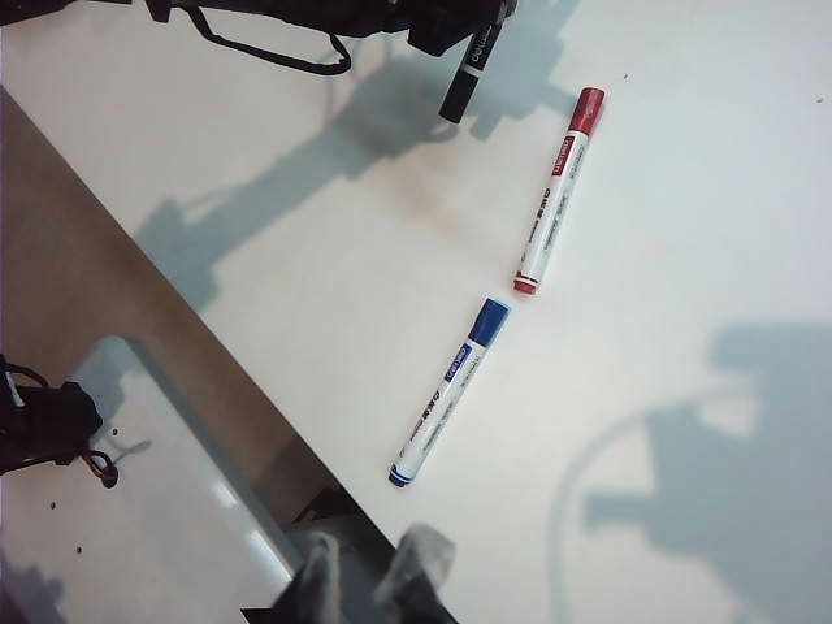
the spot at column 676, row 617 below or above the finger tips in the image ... below
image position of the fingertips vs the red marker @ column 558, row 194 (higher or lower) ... lower
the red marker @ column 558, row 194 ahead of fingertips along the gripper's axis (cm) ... 31.8
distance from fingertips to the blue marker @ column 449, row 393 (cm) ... 31.1
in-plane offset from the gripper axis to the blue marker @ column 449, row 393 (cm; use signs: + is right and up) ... (2.1, -17.8)
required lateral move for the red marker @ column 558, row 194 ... right
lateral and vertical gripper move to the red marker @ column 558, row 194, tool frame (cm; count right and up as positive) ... (9.3, -5.9)
